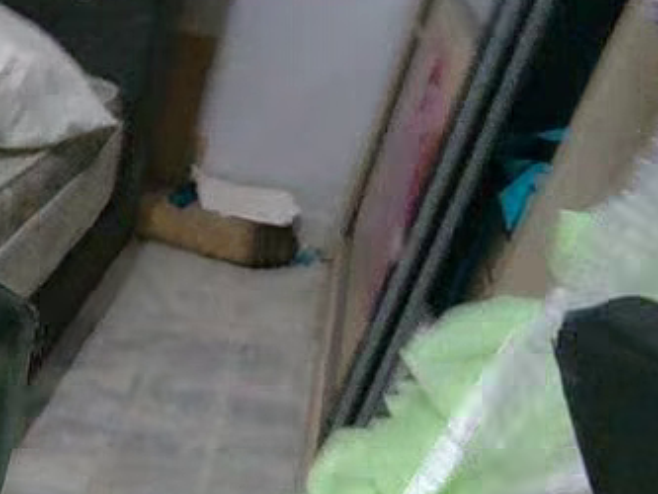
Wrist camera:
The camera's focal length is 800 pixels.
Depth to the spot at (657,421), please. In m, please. 0.085
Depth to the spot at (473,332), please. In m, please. 0.763
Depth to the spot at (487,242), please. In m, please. 1.028
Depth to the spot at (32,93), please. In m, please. 1.078
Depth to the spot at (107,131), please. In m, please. 1.192
